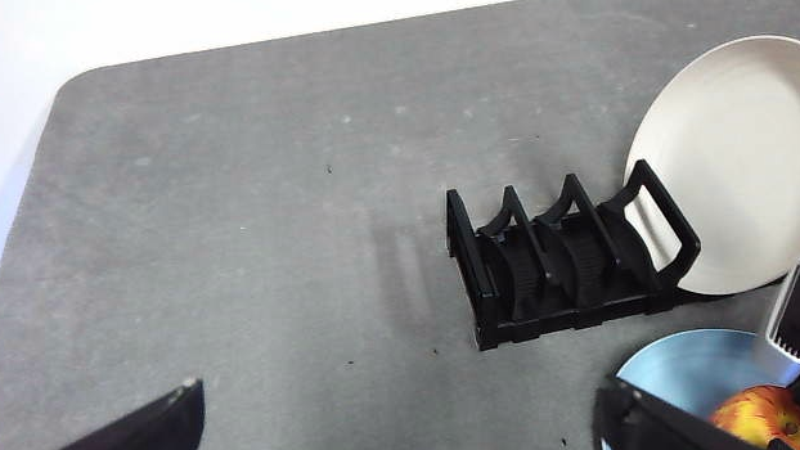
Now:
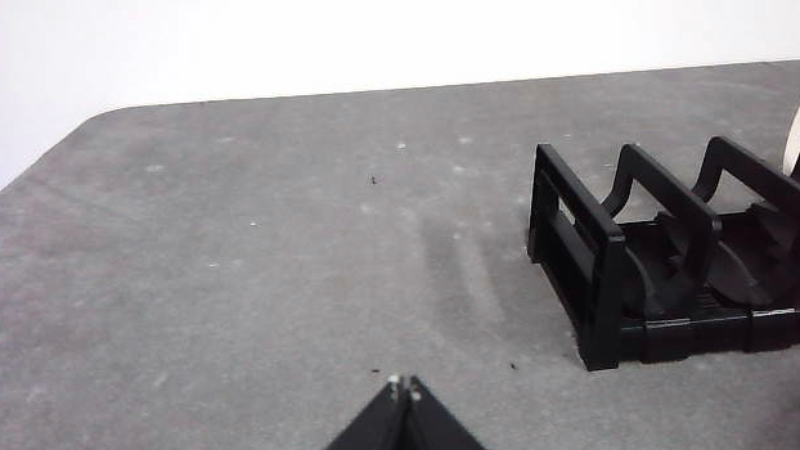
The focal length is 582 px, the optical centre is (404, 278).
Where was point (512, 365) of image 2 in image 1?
[435, 351]
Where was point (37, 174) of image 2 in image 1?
[45, 175]
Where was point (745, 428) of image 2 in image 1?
[563, 386]
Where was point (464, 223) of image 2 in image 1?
[402, 216]
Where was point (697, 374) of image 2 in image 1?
[543, 349]
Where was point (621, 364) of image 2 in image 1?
[500, 345]
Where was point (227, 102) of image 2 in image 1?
[180, 57]
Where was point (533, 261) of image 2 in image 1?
[450, 256]
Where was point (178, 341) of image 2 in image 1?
[218, 348]
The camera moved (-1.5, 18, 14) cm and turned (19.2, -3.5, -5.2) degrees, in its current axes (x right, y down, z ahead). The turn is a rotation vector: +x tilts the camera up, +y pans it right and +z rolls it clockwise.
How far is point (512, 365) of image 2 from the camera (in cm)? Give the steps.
In image 1: (435, 351)
Lens distortion: small
With the camera's turn undone = (435, 351) rotated by (-19.2, 3.5, 5.2) degrees = (459, 572)
Shift in y = 572 − 365 = 207 px
Pixels from centre = 572 − 278 = 294 px
Depth = (focal length × move down − pixels from centre × move ahead) ÷ shift = (582 × 18 − 294 × 14) ÷ 207 = (10476 − 4116) ÷ 207 = 6360 ÷ 207 = 30.7 cm
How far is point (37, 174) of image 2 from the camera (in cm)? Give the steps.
In image 1: (45, 175)
Lens distortion: small
With the camera's turn undone = (45, 175) rotated by (-19.2, 3.5, 5.2) degrees = (98, 342)
Shift in y = 342 − 174 = 168 px
Pixels from centre = 342 − 278 = 64 px
Depth = (focal length × move down − pixels from centre × move ahead) ÷ shift = (582 × 18 − 64 × 14) ÷ 168 = (10476 − 896) ÷ 168 = 9580 ÷ 168 = 57.0 cm
